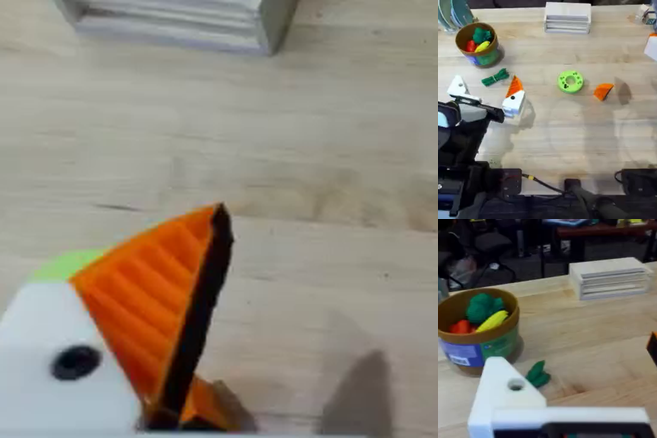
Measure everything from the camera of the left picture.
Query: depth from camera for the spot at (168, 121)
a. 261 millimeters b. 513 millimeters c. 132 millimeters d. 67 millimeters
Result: b
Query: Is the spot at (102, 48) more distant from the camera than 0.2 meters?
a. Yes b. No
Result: a
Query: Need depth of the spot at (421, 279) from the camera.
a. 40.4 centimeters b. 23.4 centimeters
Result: a
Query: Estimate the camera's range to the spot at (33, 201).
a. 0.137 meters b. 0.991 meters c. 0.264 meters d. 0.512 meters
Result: d
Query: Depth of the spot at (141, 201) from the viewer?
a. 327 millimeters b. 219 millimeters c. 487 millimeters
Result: c
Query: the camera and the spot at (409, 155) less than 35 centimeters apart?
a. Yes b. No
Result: b
